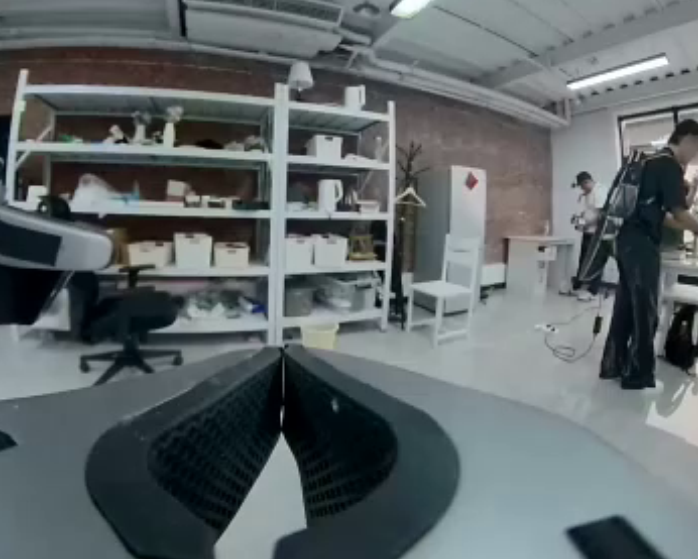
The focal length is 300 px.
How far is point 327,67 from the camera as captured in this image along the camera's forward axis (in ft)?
8.416

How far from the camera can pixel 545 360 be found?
2296mm

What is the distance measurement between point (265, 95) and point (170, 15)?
1.158m

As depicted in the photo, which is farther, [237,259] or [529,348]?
[529,348]

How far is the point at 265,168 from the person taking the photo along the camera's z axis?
245.7 cm

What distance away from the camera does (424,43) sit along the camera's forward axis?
2707mm

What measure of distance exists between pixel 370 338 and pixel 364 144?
1879mm

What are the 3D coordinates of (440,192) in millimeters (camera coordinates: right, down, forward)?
(967, -857, 3081)

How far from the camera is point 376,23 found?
91.14 inches

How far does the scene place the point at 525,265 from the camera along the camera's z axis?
13.802 feet

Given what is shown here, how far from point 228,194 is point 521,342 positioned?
2.903 meters

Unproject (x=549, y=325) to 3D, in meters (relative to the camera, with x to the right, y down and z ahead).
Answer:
(1.944, 0.514, 2.889)

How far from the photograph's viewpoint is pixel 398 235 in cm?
301.6

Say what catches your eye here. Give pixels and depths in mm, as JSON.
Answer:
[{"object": "brick wall", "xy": [450, 132], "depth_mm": 3567}]

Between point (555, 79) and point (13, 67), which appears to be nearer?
point (13, 67)

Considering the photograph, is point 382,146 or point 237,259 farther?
point 382,146

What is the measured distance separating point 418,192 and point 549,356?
2050mm

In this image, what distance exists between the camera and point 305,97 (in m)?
2.645
